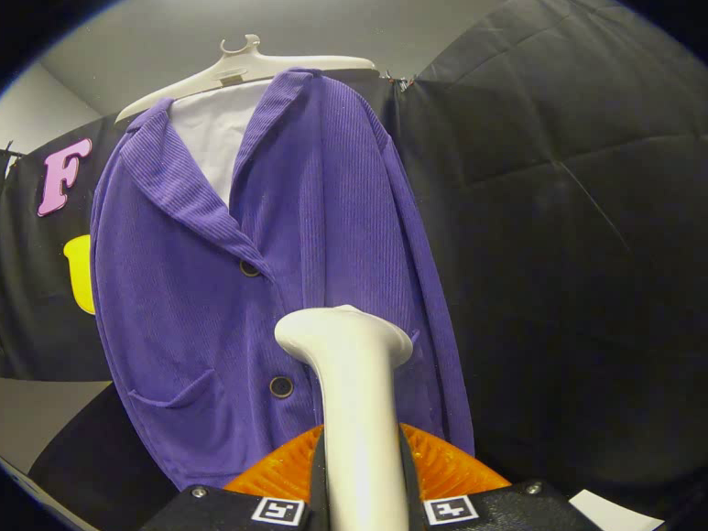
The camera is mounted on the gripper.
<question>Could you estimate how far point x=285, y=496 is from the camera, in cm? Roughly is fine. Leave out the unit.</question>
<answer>7</answer>
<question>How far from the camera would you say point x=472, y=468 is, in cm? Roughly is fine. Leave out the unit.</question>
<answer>8</answer>
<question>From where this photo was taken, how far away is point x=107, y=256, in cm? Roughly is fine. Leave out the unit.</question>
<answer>16</answer>
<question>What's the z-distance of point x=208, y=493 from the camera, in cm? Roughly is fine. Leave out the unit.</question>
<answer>5</answer>
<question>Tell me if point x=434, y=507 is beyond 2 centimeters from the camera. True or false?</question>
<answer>true</answer>
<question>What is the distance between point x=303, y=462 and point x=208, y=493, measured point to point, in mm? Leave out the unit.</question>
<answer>43</answer>
